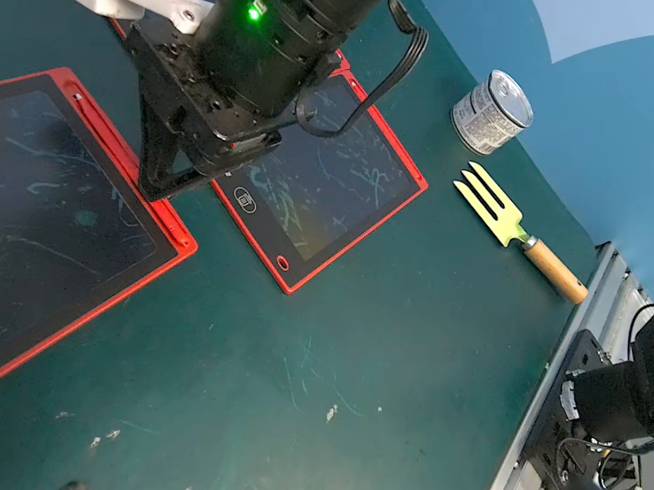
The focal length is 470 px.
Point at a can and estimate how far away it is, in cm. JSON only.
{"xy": [493, 112], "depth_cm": 52.0}
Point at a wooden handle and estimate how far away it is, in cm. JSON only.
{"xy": [549, 264], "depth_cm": 51.5}
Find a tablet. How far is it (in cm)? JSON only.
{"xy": [315, 194], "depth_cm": 38.3}
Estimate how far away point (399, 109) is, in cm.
50.5
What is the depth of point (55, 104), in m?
0.291
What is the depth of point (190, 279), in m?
0.294
